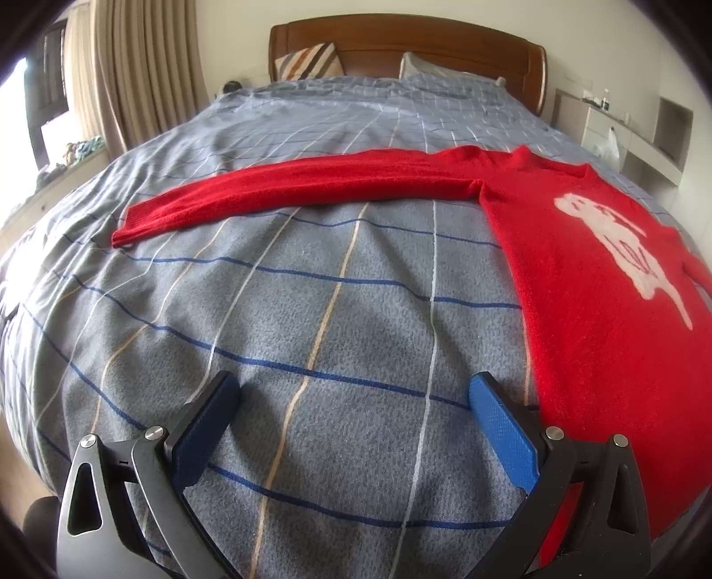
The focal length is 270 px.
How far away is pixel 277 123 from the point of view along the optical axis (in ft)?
1.495

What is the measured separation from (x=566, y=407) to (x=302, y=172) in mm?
251

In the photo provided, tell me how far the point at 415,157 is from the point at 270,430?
281mm

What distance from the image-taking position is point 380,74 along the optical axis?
1.241m

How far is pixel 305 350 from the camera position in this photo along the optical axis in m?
0.110

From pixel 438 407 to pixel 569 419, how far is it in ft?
0.185

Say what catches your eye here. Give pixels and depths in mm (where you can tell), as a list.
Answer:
- grey checked bedspread (276, 312): 124 mm
- red sweater (592, 290)
- wooden headboard (401, 49)

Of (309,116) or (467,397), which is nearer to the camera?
(467,397)

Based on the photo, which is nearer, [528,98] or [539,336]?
[539,336]

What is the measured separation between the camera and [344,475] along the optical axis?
0.078 m

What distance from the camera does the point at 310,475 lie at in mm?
78

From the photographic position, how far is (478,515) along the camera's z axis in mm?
64

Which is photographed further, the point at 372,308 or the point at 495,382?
the point at 372,308

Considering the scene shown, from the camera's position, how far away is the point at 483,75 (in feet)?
3.623

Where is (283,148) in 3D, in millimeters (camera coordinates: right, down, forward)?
(-90, -191, 314)

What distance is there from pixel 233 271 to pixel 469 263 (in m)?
0.133

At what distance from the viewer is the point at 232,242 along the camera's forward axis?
6.42 inches

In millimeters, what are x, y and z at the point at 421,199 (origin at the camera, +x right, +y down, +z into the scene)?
(53, -74, 198)
